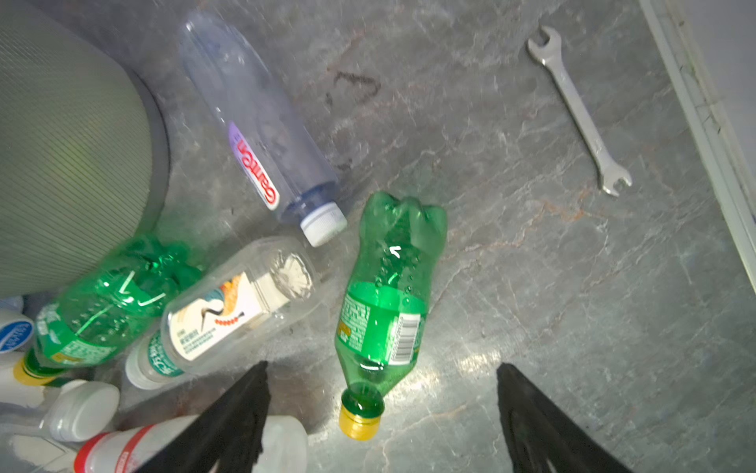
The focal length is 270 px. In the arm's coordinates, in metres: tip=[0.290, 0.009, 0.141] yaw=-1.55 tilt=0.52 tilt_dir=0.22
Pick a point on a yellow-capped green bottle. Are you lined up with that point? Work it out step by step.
Yellow-capped green bottle: at (387, 302)
Spot straight below the gripper: (401, 322)
Offset right in the picture ~ -0.009 m
Offset up in the picture ~ 0.011 m
Picture right, in the arm's axes = (cos(yaw), sin(yaw)) = (cos(-1.55), sin(-1.55)) = (0.021, -1.000)
Picture up, in the arm's axes = (-sin(yaw), cos(yaw)) = (1.000, 0.021)
Move = offset right * picture right + offset up * picture up = -0.009 * (0.021, -1.000) + 0.011 * (1.000, 0.021) = (0.011, 0.009) m
New position = tip + move = (0.290, 0.009) + (0.011, 0.009) = (0.301, 0.018) m
Length of the move = sqrt(0.011**2 + 0.009**2) = 0.014 m
Lined up (within 0.02 m)? 0.014 < 0.02, so yes
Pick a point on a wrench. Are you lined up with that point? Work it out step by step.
Wrench: at (578, 110)
Spot straight below the gripper: (401, 322)
Offset right in the picture ~ 0.138 m
Offset up in the picture ~ 0.145 m
Picture right, in the arm's axes = (cos(yaw), sin(yaw)) = (cos(-1.55), sin(-1.55)) = (0.021, -1.000)
Picture up, in the arm's axes = (-sin(yaw), cos(yaw)) = (1.000, 0.021)
Move = offset right * picture right + offset up * picture up = 0.138 * (0.021, -1.000) + 0.145 * (1.000, 0.021) = (0.148, -0.135) m
New position = tip + move = (0.290, 0.009) + (0.148, -0.135) = (0.438, -0.126) m
Length of the move = sqrt(0.148**2 + (-0.135)**2) = 0.200 m
Lined up (within 0.02 m)? 0.200 >= 0.02, so no
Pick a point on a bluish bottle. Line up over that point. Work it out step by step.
Bluish bottle: at (257, 123)
Spot straight below the gripper: (401, 322)
Offset right in the picture ~ -0.102 m
Offset up in the picture ~ 0.124 m
Picture right, in the arm's axes = (cos(yaw), sin(yaw)) = (cos(-1.55), sin(-1.55)) = (0.021, -1.000)
Picture up, in the arm's axes = (-sin(yaw), cos(yaw)) = (1.000, 0.021)
Move = offset right * picture right + offset up * picture up = -0.102 * (0.021, -1.000) + 0.124 * (1.000, 0.021) = (0.122, 0.105) m
New position = tip + move = (0.290, 0.009) + (0.122, 0.105) = (0.412, 0.114) m
Length of the move = sqrt(0.122**2 + 0.105**2) = 0.161 m
Lined up to begin with (within 0.02 m)? 0.161 >= 0.02, so no
